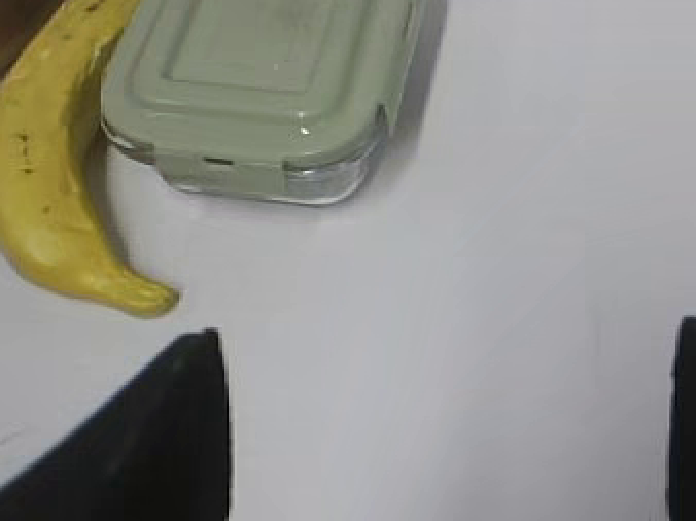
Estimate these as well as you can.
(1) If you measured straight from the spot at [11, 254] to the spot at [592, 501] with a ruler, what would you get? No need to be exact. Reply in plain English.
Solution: The spot at [11, 254] and the spot at [592, 501] sit about 22 cm from each other.
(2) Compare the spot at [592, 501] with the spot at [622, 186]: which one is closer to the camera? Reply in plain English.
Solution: When the spot at [592, 501] and the spot at [622, 186] are compared by distance to the camera, the closer is the spot at [592, 501].
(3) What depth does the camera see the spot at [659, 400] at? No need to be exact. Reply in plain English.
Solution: Measured from the camera, the spot at [659, 400] is 35 cm away.
